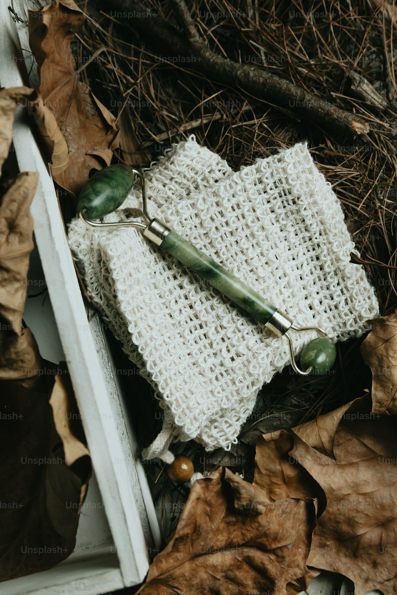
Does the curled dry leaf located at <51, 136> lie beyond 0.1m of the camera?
yes
